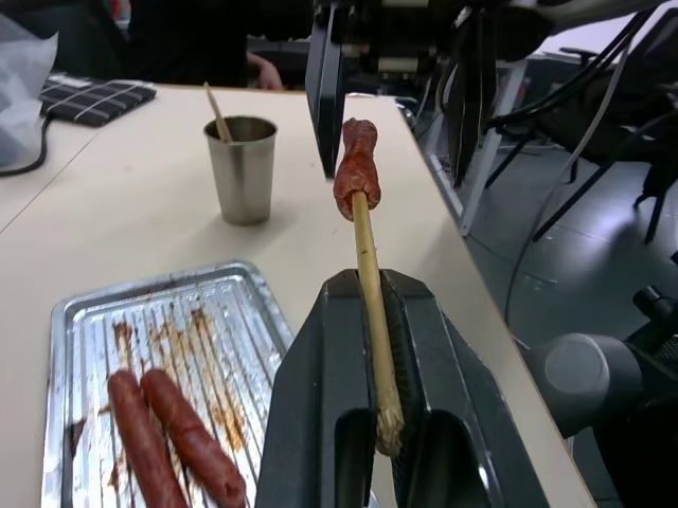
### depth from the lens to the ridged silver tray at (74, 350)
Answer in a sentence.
The depth is 26.0 centimetres.

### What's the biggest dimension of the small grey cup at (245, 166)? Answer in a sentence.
I make the small grey cup at (245, 166) about 9.8 centimetres.

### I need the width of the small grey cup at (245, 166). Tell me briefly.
The small grey cup at (245, 166): about 5.1 centimetres.

